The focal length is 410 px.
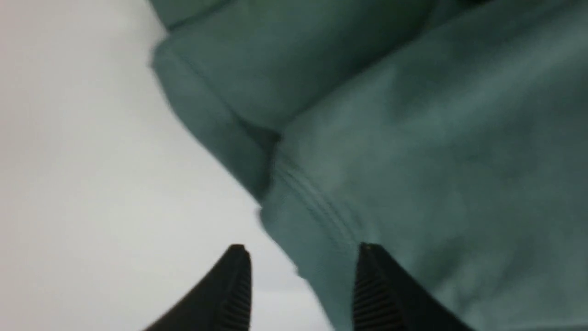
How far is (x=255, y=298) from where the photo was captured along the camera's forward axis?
244 mm

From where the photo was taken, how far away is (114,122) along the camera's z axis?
218 mm

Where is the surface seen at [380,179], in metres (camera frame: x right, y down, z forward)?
(0.038, 0.004, 0.185)

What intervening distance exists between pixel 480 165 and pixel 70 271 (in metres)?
0.24

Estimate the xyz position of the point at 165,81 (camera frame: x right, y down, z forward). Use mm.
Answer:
(-59, -41, 189)

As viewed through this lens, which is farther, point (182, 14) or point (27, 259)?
point (27, 259)

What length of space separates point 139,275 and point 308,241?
0.12 meters

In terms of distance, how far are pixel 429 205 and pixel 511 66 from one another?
2.65 inches

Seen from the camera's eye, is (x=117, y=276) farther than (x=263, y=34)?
Yes

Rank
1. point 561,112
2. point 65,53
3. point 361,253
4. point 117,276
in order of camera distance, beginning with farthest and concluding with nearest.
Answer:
point 117,276 > point 65,53 > point 561,112 > point 361,253

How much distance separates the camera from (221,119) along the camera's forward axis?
0.634 ft

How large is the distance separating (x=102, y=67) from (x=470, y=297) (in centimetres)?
21.3

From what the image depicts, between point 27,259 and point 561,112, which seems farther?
point 27,259

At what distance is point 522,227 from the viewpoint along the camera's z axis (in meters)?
0.19

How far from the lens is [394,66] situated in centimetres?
17.1

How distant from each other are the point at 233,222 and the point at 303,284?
0.05m

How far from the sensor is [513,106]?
171 mm

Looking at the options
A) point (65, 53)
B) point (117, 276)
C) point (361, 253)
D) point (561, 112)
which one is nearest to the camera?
point (361, 253)

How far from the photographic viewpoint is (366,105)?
0.17 m

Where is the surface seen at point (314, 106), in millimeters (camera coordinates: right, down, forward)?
(8, -28, 180)

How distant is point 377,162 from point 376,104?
1.00 inches

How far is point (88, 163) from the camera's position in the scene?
9.05 inches

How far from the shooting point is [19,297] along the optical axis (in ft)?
0.91
